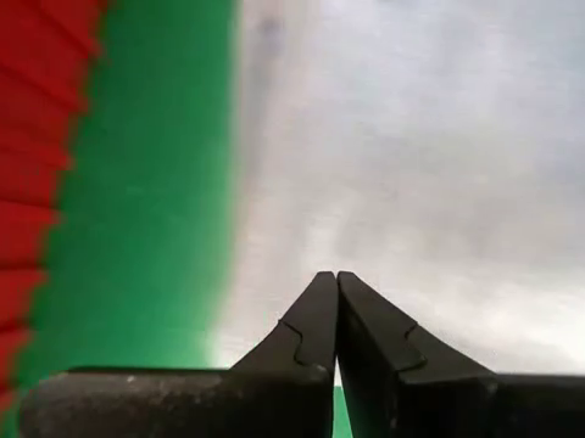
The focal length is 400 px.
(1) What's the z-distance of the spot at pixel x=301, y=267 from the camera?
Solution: Roughly 19.3 centimetres from the viewpoint.
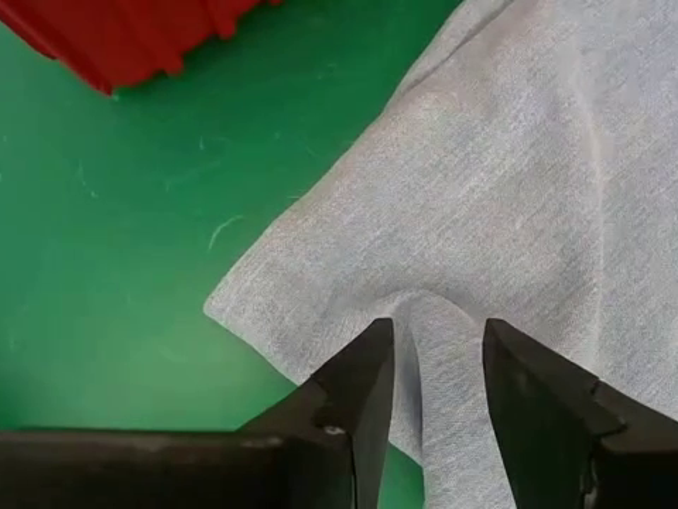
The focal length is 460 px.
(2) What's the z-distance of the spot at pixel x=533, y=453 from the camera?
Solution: Roughly 7.2 centimetres from the viewpoint.
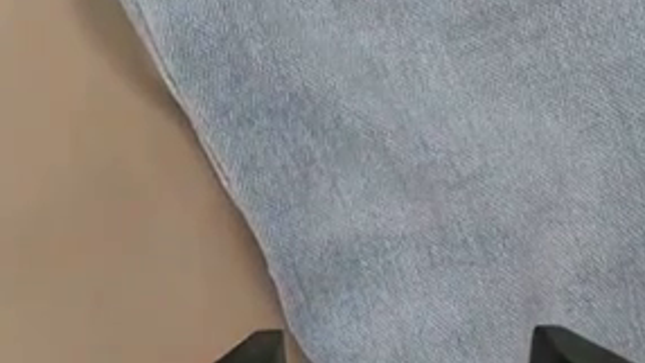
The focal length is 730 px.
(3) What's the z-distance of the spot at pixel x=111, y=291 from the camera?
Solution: Roughly 17.6 centimetres from the viewpoint.
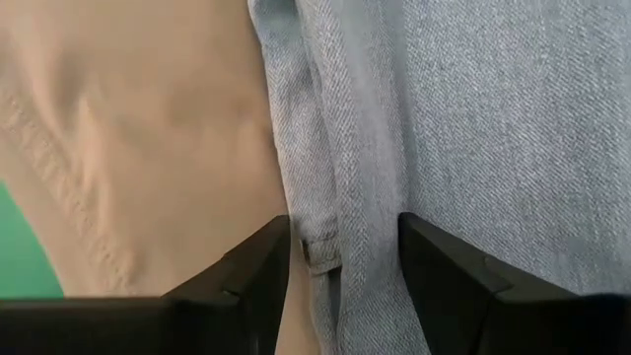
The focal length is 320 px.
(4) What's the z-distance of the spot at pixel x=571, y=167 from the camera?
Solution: Roughly 10.5 centimetres from the viewpoint.
